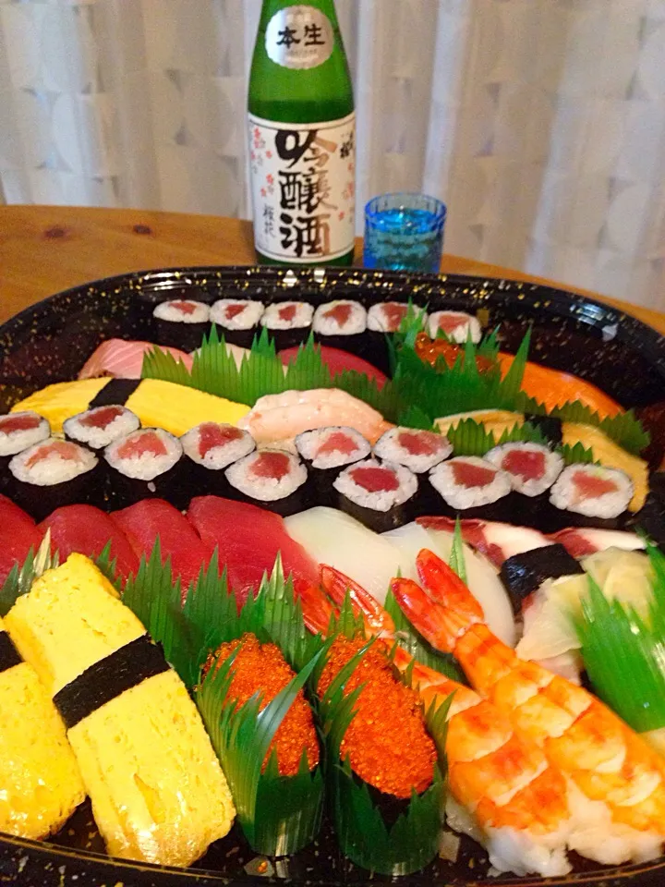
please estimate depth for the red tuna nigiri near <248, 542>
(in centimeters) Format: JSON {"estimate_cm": 30.7}
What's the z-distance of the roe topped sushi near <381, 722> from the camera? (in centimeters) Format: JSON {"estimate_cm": 24.5}
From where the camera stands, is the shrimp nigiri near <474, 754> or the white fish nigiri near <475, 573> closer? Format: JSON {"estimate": "shrimp nigiri"}
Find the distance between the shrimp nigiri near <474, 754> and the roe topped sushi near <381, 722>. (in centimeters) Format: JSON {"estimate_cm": 2.4}
